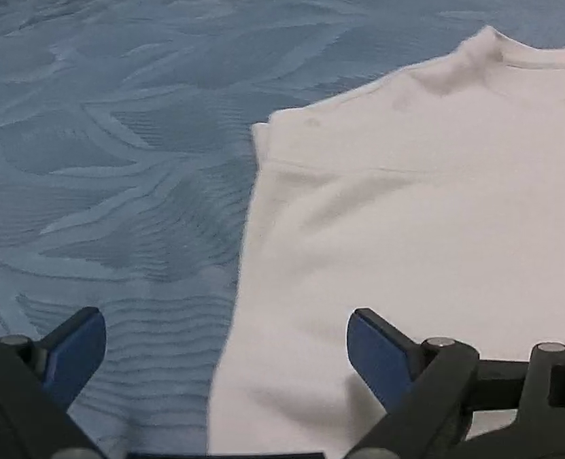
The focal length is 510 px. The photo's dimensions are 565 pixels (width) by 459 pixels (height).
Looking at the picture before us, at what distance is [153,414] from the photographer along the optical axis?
219mm

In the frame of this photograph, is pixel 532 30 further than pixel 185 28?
No

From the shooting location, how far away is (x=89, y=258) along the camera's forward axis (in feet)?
1.000

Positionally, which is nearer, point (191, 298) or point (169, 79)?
point (191, 298)

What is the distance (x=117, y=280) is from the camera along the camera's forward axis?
0.286 metres

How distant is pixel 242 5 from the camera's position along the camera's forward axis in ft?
2.122

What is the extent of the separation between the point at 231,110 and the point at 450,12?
0.307 meters

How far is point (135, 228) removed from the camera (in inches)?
12.76

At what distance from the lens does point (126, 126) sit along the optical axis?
0.433m

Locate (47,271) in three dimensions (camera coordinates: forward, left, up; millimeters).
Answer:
(297, 148, -28)

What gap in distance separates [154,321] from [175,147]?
0.175 m

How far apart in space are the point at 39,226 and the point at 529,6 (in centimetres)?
58.2

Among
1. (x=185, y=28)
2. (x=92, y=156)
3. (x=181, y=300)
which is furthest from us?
(x=185, y=28)

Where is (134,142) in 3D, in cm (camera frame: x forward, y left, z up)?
(41.1, 12.4, 7.3)

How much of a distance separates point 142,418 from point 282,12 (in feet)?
1.747

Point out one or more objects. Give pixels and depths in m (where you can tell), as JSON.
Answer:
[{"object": "white shirt", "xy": [489, 213]}, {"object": "blue bed", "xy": [13, 158], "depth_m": 0.416}]

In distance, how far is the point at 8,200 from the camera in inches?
14.34

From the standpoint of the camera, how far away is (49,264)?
30.2cm
